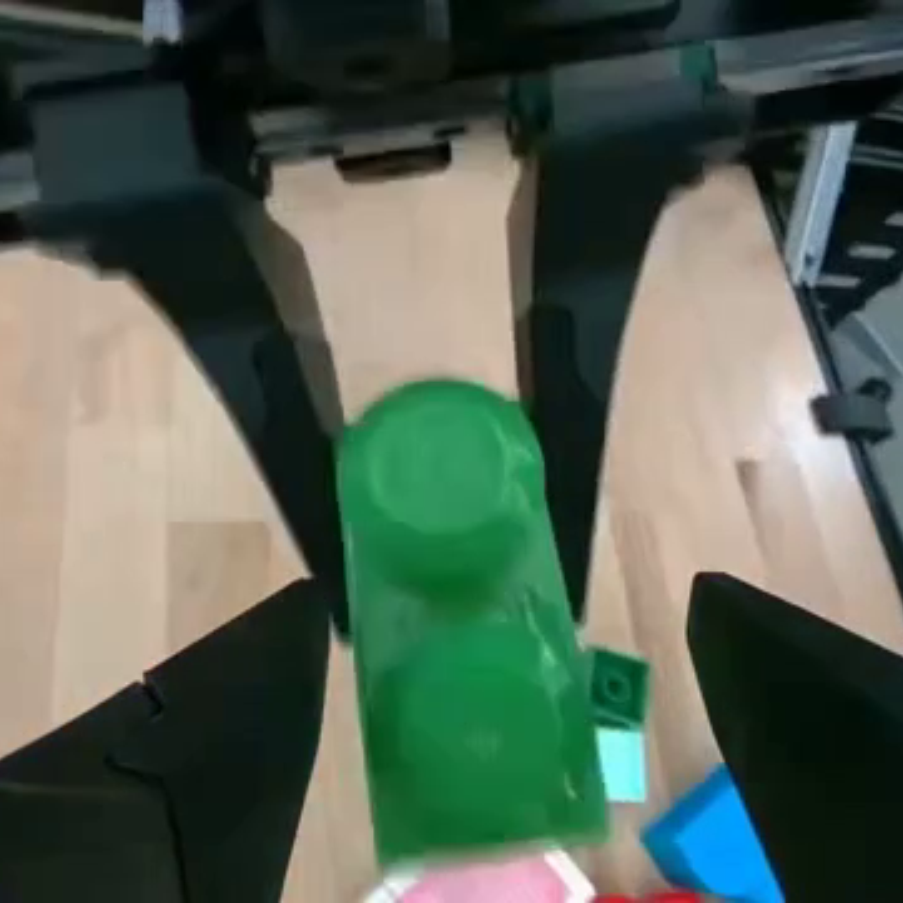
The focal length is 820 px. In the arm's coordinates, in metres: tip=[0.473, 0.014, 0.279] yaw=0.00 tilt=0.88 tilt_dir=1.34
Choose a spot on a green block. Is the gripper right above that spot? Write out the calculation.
Green block: pixel (470, 660)
Where the gripper would land: (505, 601)
Offset right in the picture ≈ -0.008 m
Offset up in the picture ≈ -0.012 m
Picture right, in the arm's axes = (cos(yaw), sin(yaw)) = (cos(0.00), sin(0.00)) = (1.000, 0.000)
Picture up, in the arm's axes = (-sin(yaw), cos(yaw)) = (0.000, 1.000)
Move = offset right * picture right + offset up * picture up = -0.008 * (1.000, 0.000) + (-0.012) * (0.000, 1.000) = (-0.008, -0.012) m
Goal = tip + move = (0.473, 0.014) + (-0.008, -0.012) = (0.465, 0.002) m
Length of the move = sqrt((-0.008)^2 + (-0.012)^2) = 0.014 m
Lined up (within 0.02 m)? 0.014 < 0.02, so yes
